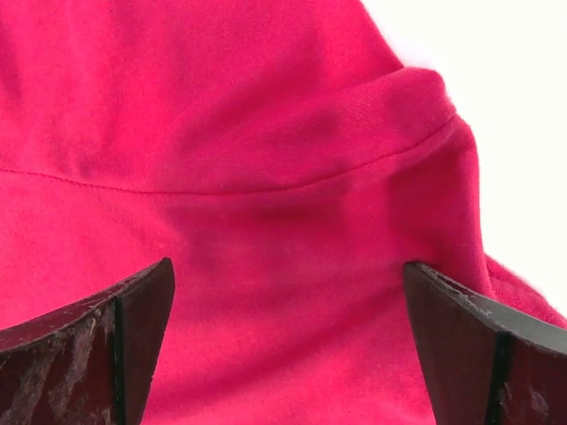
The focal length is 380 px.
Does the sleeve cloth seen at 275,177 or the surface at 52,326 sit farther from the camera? The sleeve cloth seen at 275,177.
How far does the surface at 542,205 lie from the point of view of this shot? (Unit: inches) 5.4in.
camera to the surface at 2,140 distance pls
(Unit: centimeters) 17.2cm.
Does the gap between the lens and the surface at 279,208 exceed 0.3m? No.
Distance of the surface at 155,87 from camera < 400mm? Yes.
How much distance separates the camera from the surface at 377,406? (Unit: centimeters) 16.0cm.
